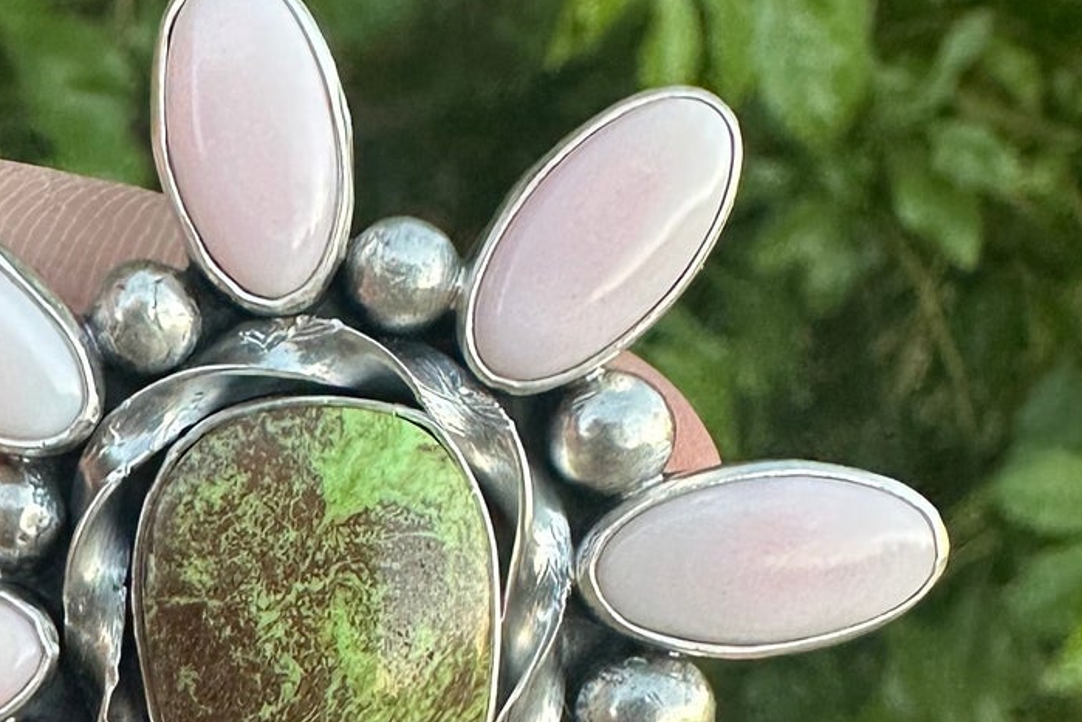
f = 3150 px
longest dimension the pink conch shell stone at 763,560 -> About 1.4 cm
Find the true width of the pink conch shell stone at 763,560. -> About 0.7 cm
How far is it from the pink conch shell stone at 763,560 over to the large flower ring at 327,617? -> About 1.7 cm
